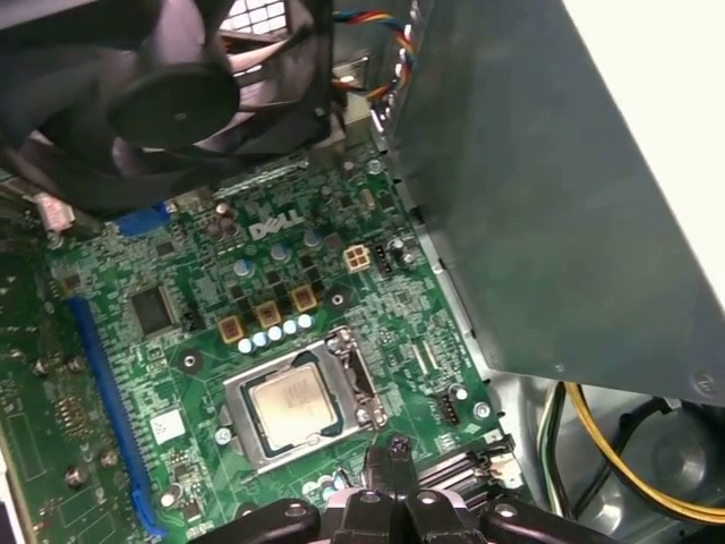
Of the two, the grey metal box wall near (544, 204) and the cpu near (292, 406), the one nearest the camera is the grey metal box wall.
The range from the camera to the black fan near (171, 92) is 5 in.
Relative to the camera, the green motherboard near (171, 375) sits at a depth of 8 in.
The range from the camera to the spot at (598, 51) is 4 in.
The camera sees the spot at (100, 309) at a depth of 8 in.
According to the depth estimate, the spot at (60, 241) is 8 in from the camera.
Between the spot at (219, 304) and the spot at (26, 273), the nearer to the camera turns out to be the spot at (26, 273).
